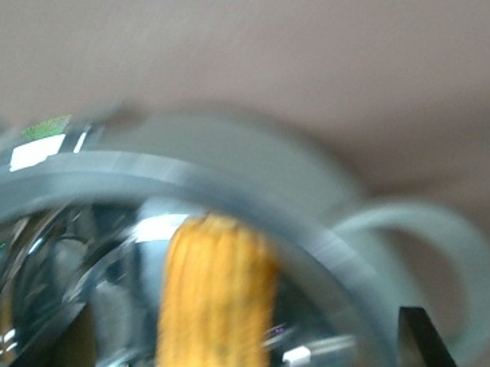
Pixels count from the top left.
### gripper-frame offset to the pot @ column 119, row 177, in meters? Leave out the unit. Positive means left and up and forward.
[+0.051, +0.038, +0.037]

### The corn @ column 210, row 331, left or right of the fingertips, and how much, in meters? Leave out the unit. Positive means left.
+0.017

### In gripper-forward terms, how far away is the corn @ column 210, row 331 from the tips, in meters? Leave out the unit.
0.035

